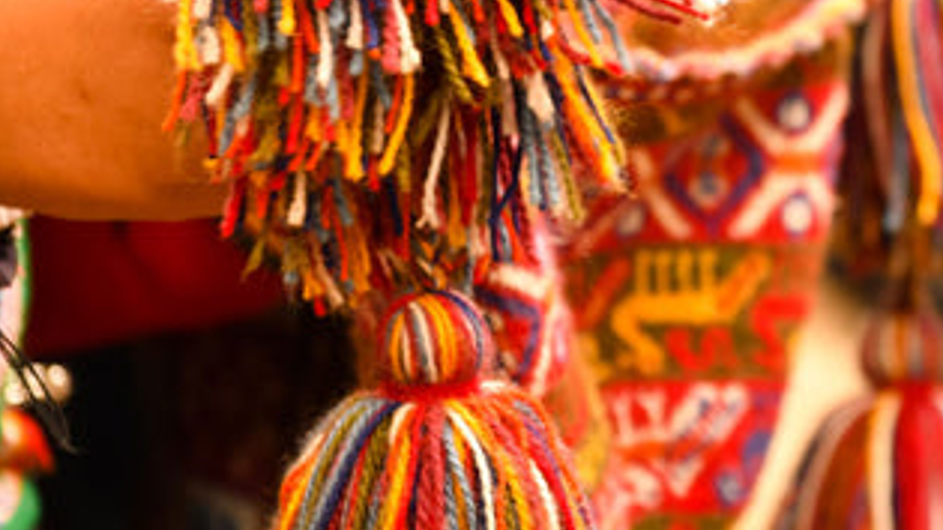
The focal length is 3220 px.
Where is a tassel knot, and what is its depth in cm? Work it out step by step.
Location: (435, 342)
Endpoints: (384, 345), (489, 342)
Span in pixels = √((489 - 384)² + (345 - 342)²) = 105 px
Real span ≈ 2.7 cm
Distance = focal length · real span / span in pixels = 3220 · 2.7 / 105 = 82.8 cm
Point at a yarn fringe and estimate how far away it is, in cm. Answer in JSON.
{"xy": [408, 7], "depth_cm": 76.9}
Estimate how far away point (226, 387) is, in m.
1.06
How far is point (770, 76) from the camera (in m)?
0.97
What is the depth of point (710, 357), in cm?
100.1
